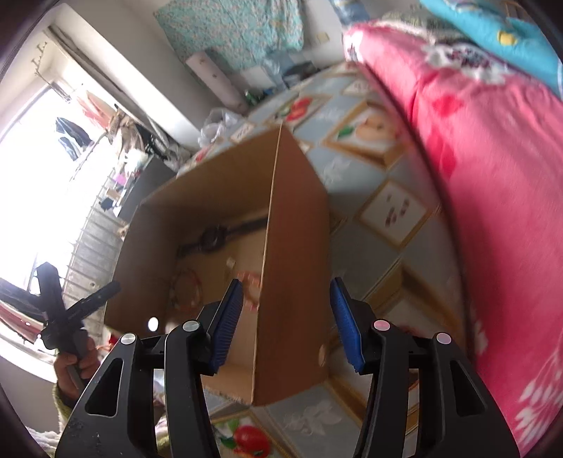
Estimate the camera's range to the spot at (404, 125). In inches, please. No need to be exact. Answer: Around 11 inches.
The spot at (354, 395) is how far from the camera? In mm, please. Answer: Depth: 149 millimeters.
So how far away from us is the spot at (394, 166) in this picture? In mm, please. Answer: It's 233 millimeters away.
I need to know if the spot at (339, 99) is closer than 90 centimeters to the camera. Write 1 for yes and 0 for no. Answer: 1
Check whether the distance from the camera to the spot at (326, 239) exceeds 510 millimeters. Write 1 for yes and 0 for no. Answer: 0
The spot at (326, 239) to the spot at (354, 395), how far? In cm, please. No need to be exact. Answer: approx 16 centimeters
